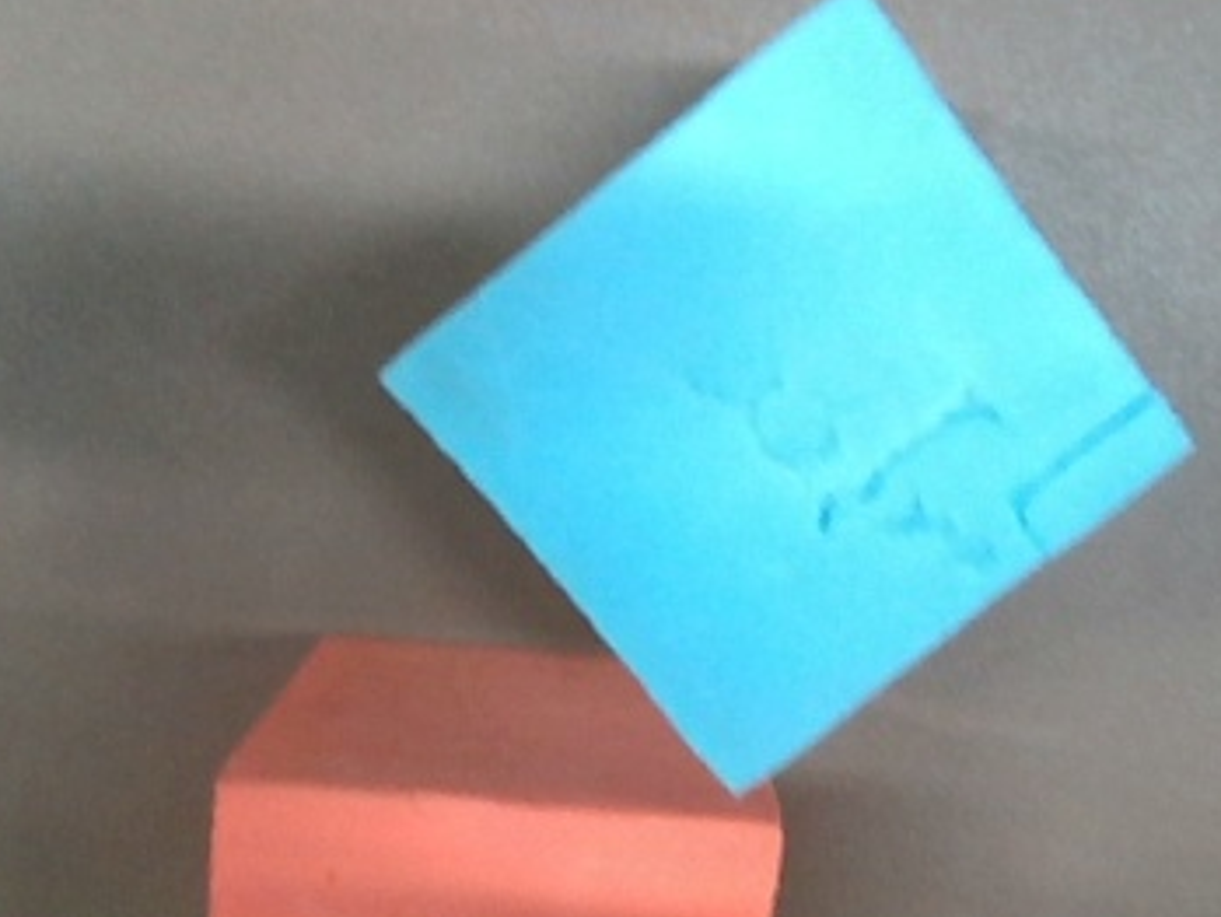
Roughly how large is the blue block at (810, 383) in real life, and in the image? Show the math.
True size ≈ 5.9 cm
Opposite edges: (562, 583), (1023, 213)
Apparent size = √((1023 - 562)² + (583 - 213)²) = 591 px
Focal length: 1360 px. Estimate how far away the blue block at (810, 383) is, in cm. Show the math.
Depth = focal length × true size / apparent size = 1360 × 5.9 / 591 = 13.6 cm
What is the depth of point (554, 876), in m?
0.14
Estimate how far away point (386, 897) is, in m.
0.14
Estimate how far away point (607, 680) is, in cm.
19.2
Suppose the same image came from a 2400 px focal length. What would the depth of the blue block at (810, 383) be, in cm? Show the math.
Depth = focal length × true size / apparent size = 2400 × 5.9 / 591 = 24.0 cm
